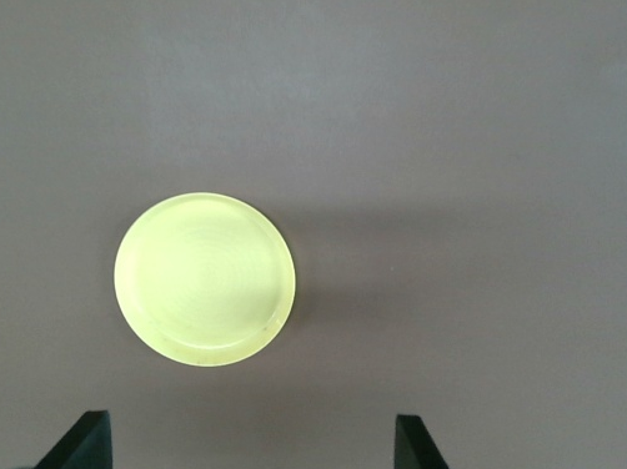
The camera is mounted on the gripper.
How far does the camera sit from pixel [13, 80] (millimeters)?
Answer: About 458 mm.
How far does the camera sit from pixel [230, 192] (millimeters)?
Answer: About 490 mm.
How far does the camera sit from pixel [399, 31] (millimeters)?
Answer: About 471 mm.
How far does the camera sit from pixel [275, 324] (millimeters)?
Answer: About 504 mm.
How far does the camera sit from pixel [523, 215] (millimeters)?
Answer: About 510 mm.
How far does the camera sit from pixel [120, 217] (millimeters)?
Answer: About 488 mm.
